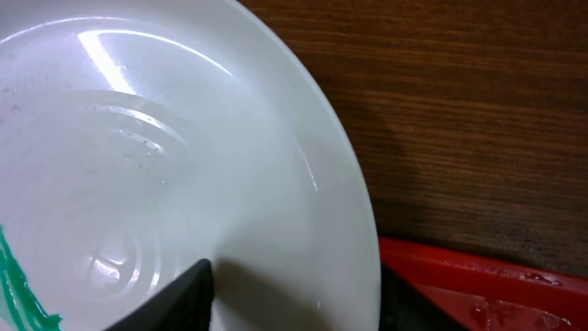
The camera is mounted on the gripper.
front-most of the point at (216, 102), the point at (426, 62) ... The point at (216, 102)
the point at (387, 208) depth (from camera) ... 11.5 centimetres
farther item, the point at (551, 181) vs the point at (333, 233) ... The point at (551, 181)
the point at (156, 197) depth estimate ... 10.8 centimetres
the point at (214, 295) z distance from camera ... 10.1 centimetres
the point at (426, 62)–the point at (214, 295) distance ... 12.1 centimetres
